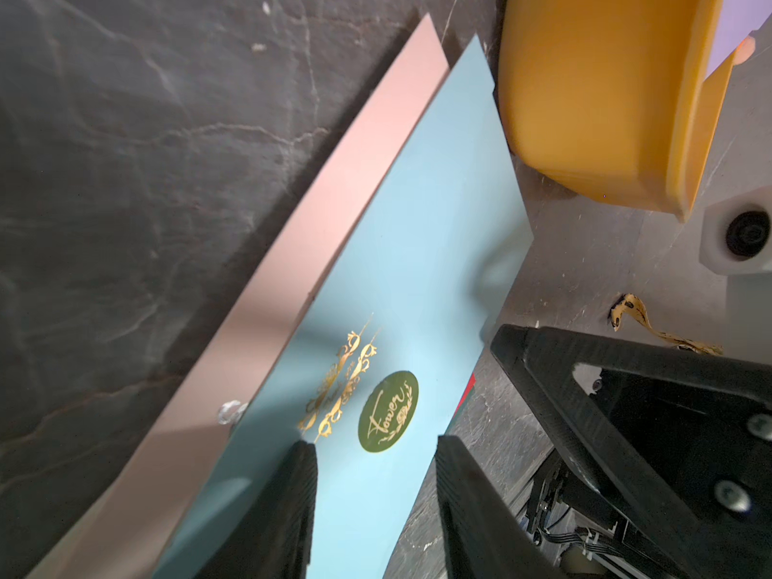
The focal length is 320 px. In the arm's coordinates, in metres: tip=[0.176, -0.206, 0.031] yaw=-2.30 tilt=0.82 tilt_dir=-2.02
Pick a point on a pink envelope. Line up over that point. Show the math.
Pink envelope: pixel (114, 544)
Where the gripper would land: (341, 433)
Gap right in the image ≈ -0.057 m
Gap up in the image ≈ 0.007 m (measured in the arm's xy plane; from this camera angle, the point appears below the landing spot)
Image right, in the arm's axes = (cos(yaw), sin(yaw)) = (cos(-2.30), sin(-2.30)) = (-0.666, -0.746)
Image up, in the arm's axes = (-sin(yaw), cos(yaw)) = (0.746, -0.666)
Move = gap right · image right + gap up · image up = -0.057 · (-0.666, -0.746) + 0.007 · (0.746, -0.666) = (0.043, 0.038) m
Goal = tip + move = (0.176, -0.206) + (0.043, 0.038) = (0.219, -0.168) m
Length of the move = √(0.043² + 0.038²) = 0.057 m
Lined up before the move (within 0.02 m)? 0.057 ≥ 0.02, so no
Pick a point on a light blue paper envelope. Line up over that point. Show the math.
Light blue paper envelope: pixel (420, 280)
Where the gripper would land: (341, 433)
Gap right in the image ≈ 0.038 m
Gap up in the image ≈ 0.041 m
Image right, in the arm's axes = (cos(yaw), sin(yaw)) = (cos(-2.30), sin(-2.30)) = (-0.666, -0.746)
Image up, in the arm's axes = (-sin(yaw), cos(yaw)) = (0.746, -0.666)
Move = gap right · image right + gap up · image up = 0.038 · (-0.666, -0.746) + 0.041 · (0.746, -0.666) = (0.005, -0.056) m
Goal = tip + move = (0.176, -0.206) + (0.005, -0.056) = (0.181, -0.262) m
Length of the move = √(0.005² + (-0.056)²) = 0.056 m
Lined up before the move (within 0.02 m)? 0.056 ≥ 0.02, so no
